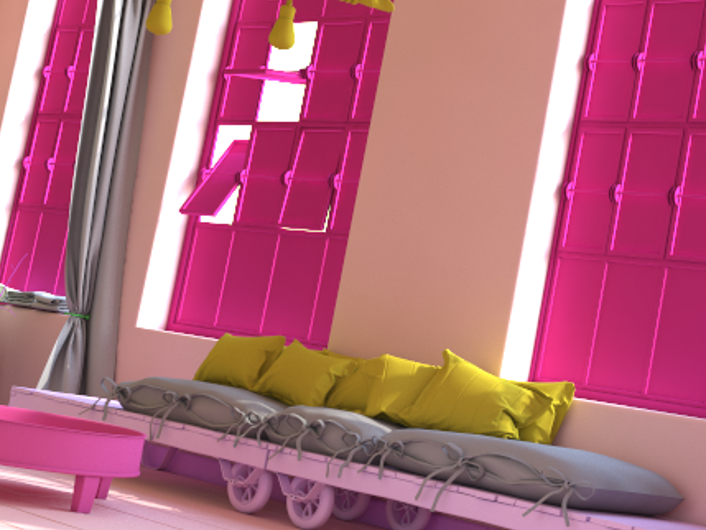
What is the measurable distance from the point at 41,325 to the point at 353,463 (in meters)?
3.59

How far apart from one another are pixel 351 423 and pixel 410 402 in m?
0.30

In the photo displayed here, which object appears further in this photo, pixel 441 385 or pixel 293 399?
pixel 293 399

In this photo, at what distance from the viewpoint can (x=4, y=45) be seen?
967 cm

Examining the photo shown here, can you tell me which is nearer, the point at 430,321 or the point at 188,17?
the point at 430,321

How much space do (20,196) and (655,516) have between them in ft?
17.6

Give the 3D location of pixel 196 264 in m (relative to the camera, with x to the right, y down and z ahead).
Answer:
(-0.85, -0.01, 8.25)

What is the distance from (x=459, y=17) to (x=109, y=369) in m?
2.83

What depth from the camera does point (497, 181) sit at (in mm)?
6504

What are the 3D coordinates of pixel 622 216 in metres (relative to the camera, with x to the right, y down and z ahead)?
(1.17, -0.21, 6.25)

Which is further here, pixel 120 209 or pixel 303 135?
pixel 120 209

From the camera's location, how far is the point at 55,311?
29.7 feet

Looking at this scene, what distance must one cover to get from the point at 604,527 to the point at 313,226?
3140 mm

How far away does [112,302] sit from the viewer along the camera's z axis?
826cm

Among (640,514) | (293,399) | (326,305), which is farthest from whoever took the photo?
(326,305)

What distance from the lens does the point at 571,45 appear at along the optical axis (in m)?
6.47

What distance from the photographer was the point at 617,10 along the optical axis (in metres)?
6.48

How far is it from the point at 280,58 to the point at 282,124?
6.61 metres

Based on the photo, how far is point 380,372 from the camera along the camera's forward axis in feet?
20.1

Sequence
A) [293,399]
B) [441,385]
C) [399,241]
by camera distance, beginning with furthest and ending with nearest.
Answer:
[399,241] → [293,399] → [441,385]

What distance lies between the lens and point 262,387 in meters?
6.62

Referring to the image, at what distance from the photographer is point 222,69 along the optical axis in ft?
27.4

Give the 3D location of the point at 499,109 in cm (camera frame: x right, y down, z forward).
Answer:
(66, -71, 658)
